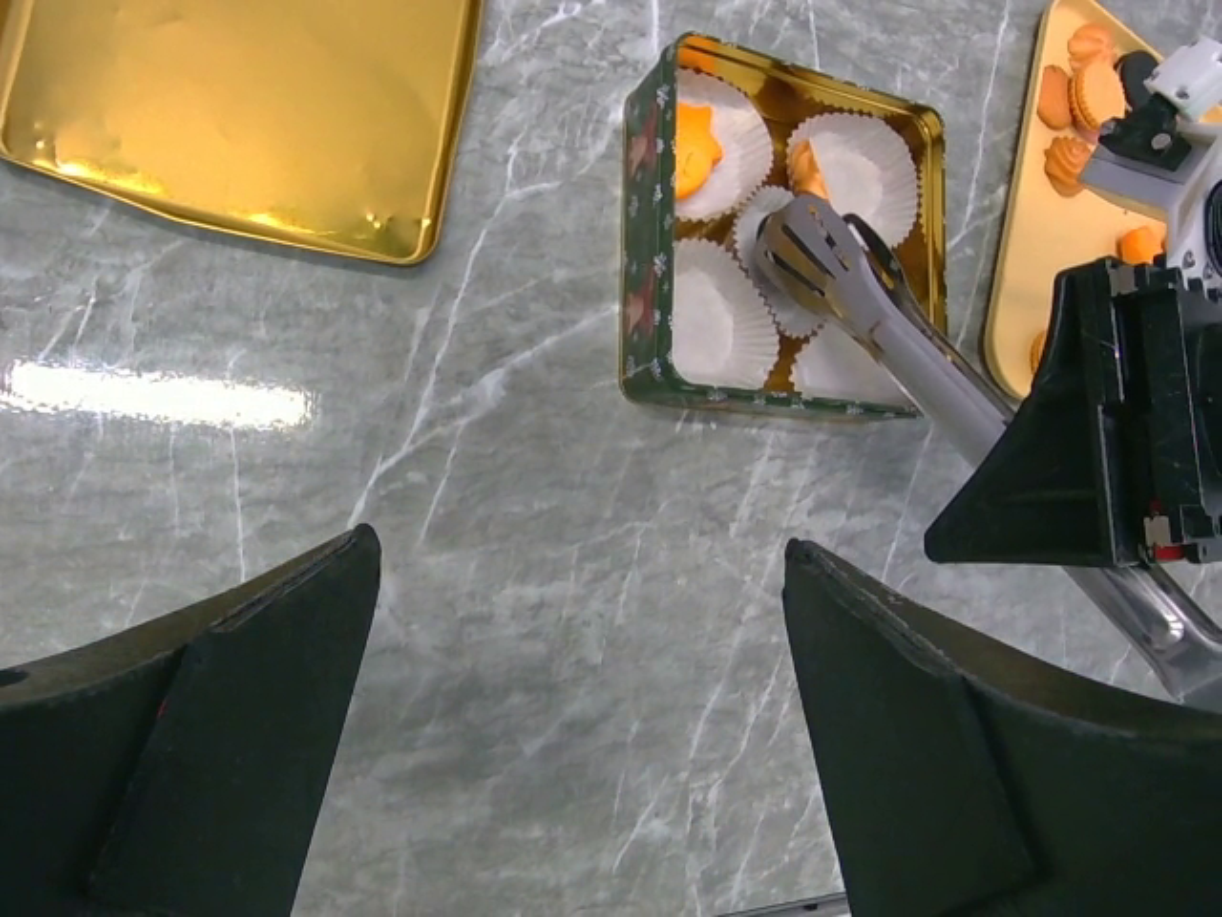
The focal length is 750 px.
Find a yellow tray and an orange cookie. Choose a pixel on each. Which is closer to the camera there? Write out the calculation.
Yellow tray: at (298, 123), depth ≈ 32.5 cm
Orange cookie: at (1054, 113), depth ≈ 51.6 cm
Comparison: 32.5 < 51.6
Closer to the camera: yellow tray
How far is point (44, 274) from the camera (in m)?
0.286
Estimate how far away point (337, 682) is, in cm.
12.8
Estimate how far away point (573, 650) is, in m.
0.361
